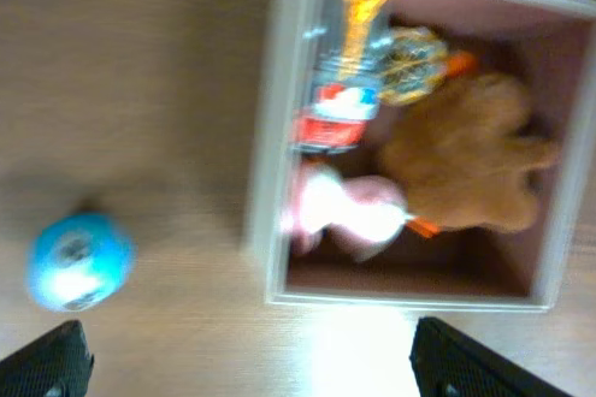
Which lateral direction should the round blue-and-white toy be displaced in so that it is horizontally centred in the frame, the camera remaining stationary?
right

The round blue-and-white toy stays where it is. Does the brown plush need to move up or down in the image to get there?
down

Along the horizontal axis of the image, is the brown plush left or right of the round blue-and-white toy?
right

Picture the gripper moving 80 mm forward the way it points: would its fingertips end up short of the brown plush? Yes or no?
Yes.

